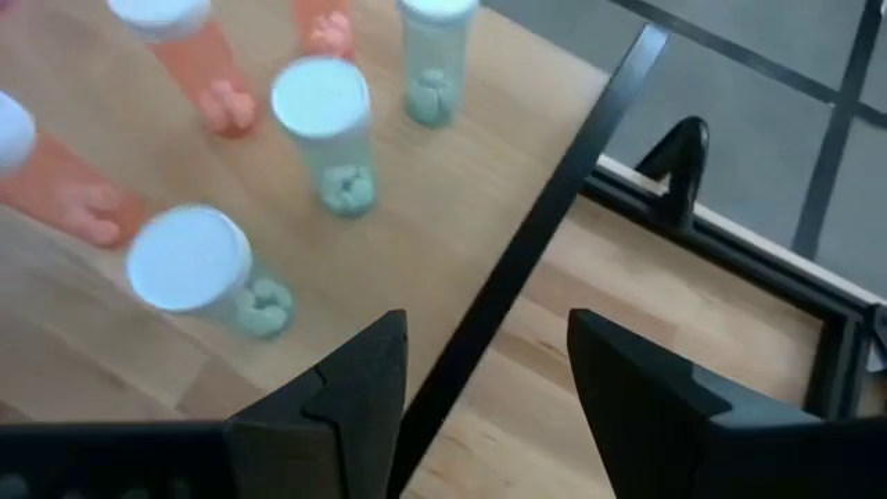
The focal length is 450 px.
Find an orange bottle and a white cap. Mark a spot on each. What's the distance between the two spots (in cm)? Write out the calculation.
Orange bottle: at (173, 25), depth ~ 13.1 cm
White cap: at (189, 258), depth ~ 10.7 cm
Difference in the image plane ~ 7.1 cm
Depth difference = 13.1 - 10.7 = 2.4 cm
Distance = sqrt(difference in the image plane**2 + depth difference**2) = sqrt(7.1**2 + 2.4**2) = 7.5 cm
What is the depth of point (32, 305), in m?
0.297
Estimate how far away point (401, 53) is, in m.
0.207
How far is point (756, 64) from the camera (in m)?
1.491
